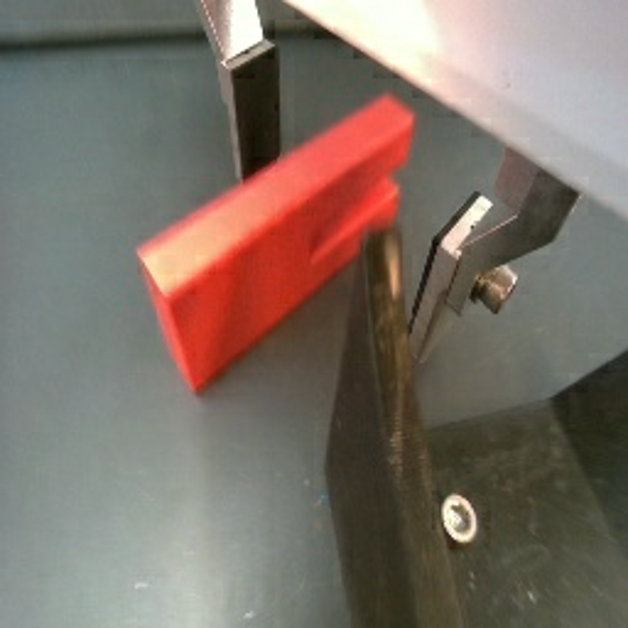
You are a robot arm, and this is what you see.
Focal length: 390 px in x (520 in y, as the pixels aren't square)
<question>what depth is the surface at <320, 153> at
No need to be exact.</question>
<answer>about 0.13 m</answer>
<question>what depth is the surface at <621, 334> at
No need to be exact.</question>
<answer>about 0.15 m</answer>
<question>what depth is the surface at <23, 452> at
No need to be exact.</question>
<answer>about 0.12 m</answer>
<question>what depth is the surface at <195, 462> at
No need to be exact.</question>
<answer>about 0.12 m</answer>
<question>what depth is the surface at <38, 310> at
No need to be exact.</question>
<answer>about 0.14 m</answer>
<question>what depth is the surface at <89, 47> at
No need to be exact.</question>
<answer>about 0.23 m</answer>
